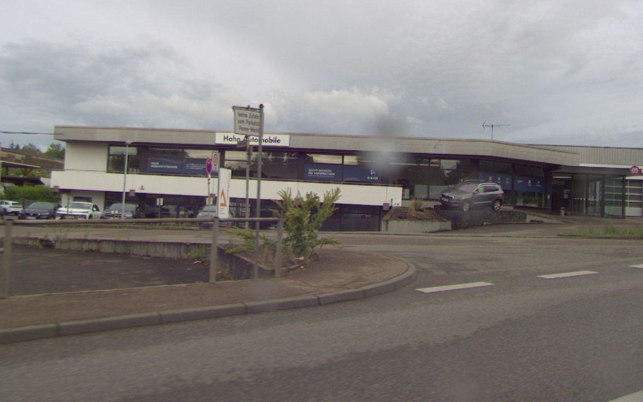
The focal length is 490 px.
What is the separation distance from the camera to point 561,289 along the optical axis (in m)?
7.53

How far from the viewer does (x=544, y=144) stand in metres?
35.6

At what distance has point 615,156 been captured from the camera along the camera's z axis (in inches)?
1737

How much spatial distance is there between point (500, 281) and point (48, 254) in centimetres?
1025

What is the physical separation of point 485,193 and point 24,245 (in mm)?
25626

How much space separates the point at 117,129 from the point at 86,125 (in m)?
2.43

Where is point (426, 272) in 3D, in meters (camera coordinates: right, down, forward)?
(1.75, 1.16, 8.63)

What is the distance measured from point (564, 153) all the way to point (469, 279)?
32.8m

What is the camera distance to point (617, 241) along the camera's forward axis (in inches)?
587

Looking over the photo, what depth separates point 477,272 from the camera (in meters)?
8.71

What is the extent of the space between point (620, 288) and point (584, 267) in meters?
1.99

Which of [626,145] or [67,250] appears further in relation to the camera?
[626,145]

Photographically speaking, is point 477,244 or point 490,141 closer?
point 477,244

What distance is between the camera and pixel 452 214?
3033 cm

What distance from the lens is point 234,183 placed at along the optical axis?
112 feet

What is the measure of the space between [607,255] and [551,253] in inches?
44.8

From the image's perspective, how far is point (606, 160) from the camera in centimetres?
4417

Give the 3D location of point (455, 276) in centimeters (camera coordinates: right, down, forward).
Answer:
(216, 118, 836)

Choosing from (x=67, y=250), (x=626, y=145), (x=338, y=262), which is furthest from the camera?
(x=626, y=145)

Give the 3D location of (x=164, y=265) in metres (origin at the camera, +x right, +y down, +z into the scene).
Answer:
(-3.55, 1.40, 10.94)

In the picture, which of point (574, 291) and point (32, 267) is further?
point (32, 267)

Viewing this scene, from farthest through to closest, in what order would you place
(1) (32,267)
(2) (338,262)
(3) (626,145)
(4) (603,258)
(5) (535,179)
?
(3) (626,145) → (5) (535,179) → (4) (603,258) → (1) (32,267) → (2) (338,262)

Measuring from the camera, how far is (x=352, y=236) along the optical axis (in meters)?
15.9
